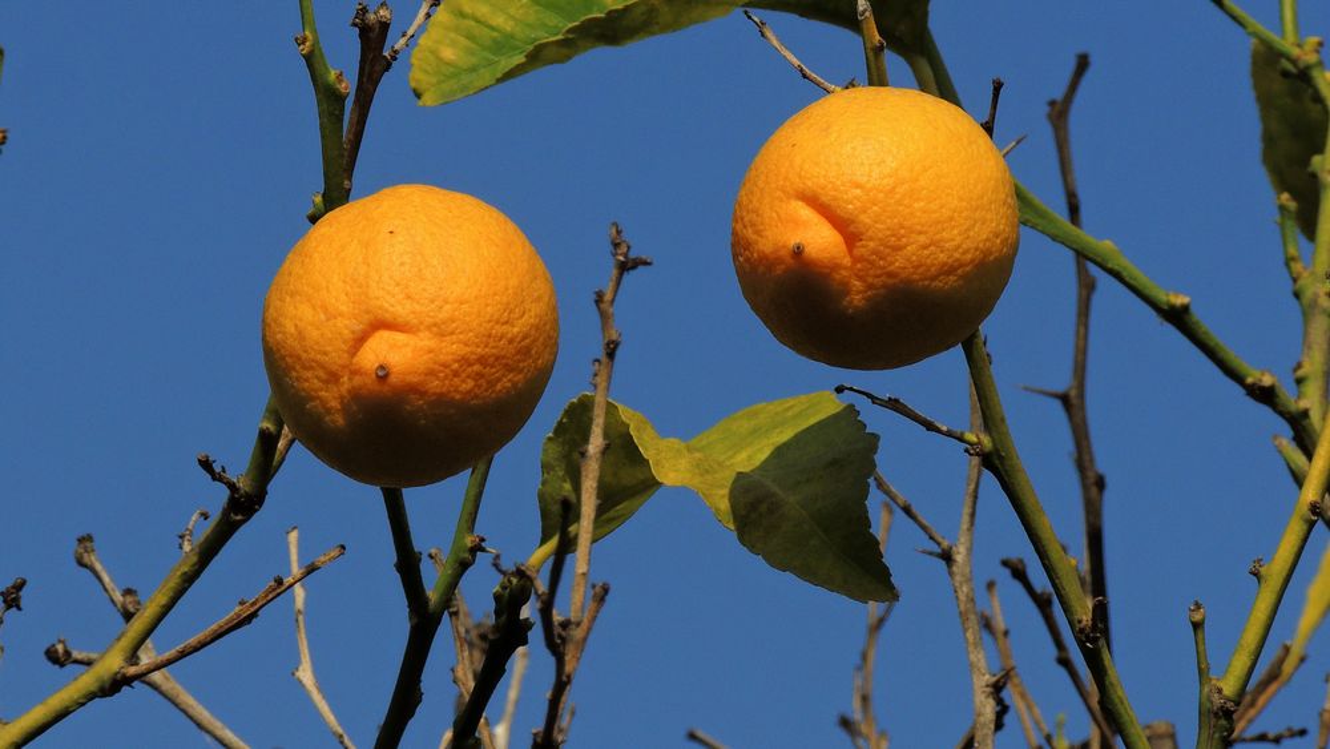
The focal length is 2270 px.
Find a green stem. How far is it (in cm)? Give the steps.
Position in the image: (1171, 313)
Endpoints: (1016, 188), (1314, 430)
Span in the image = sqrt((1314 - 1016)^2 + (430 - 188)^2) = 384 px
Physical span ≈ 9.1 cm
Distance from the camera = focal length * physical span / span in the image = 2270 * 9.1 / 384 = 53.8 cm
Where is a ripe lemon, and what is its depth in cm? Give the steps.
Position in the image: (410, 334)
Endpoints: (317, 454), (503, 214)
Span in the image = sqrt((503 - 317)^2 + (454 - 214)^2) = 304 px
Physical span ≈ 6.4 cm
Distance from the camera = focal length * physical span / span in the image = 2270 * 6.4 / 304 = 47.8 cm
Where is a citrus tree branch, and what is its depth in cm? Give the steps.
Position in the image: (229, 620)
Endpoints: (123, 681), (343, 548)
Span in the image = sqrt((343 - 123)^2 + (681 - 548)^2) = 257 px
Physical span ≈ 5.8 cm
Distance from the camera = focal length * physical span / span in the image = 2270 * 5.8 / 257 = 51.2 cm
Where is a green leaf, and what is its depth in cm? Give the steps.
Position in the image: (740, 483)
Endpoints: (543, 454), (865, 504)
Span in the image = sqrt((865 - 543)^2 + (504 - 454)^2) = 326 px
Physical span ≈ 7.9 cm
Distance from the camera = focal length * physical span / span in the image = 2270 * 7.9 / 326 = 55.0 cm
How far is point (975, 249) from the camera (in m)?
0.483
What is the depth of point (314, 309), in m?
0.481
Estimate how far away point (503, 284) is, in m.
0.486
